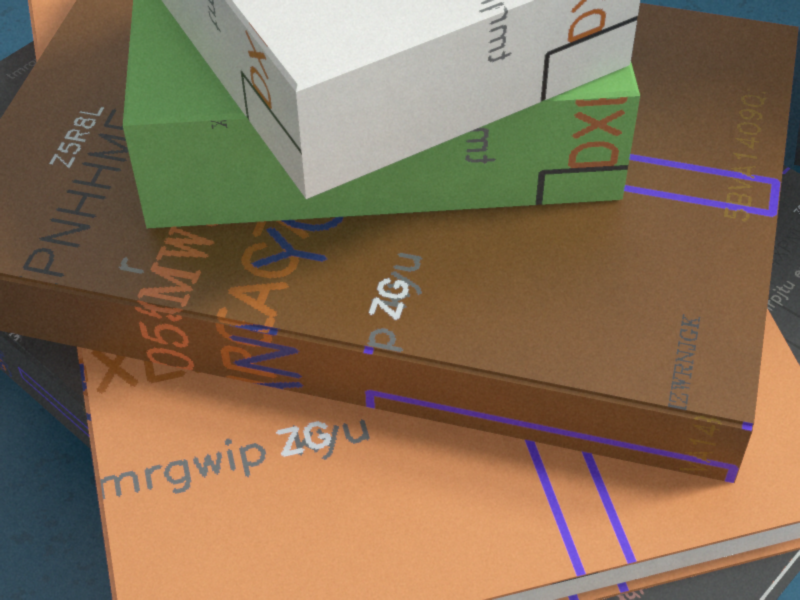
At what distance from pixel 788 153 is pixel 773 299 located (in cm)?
7.7

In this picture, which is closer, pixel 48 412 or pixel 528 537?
pixel 528 537

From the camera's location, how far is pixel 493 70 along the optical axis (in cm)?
25.3

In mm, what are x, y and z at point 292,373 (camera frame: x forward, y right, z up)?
(282, -22, -15)

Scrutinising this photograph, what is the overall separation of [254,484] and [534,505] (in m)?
0.057

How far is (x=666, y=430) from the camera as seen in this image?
0.867 feet

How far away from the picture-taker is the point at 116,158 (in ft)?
0.998

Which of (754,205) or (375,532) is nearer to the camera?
(375,532)

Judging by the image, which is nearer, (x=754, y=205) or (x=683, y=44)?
(x=754, y=205)

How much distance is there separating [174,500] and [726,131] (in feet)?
0.484

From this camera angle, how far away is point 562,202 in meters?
0.293

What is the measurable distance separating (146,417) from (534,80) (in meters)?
0.106

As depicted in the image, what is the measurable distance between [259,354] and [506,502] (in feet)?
0.194

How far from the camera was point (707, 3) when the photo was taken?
16.66 inches

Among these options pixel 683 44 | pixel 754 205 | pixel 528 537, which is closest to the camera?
pixel 528 537

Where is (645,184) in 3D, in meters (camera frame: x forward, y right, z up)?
(0.297, 0.054, 0.025)

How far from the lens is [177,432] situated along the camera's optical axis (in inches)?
11.09

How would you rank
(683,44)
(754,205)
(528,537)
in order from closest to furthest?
(528,537) → (754,205) → (683,44)

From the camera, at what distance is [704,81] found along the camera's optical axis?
1.044ft

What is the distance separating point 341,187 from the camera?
0.284 metres

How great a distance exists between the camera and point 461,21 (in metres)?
0.240

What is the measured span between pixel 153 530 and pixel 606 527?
0.089m

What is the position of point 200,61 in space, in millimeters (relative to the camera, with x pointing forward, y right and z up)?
(277, -41, 49)
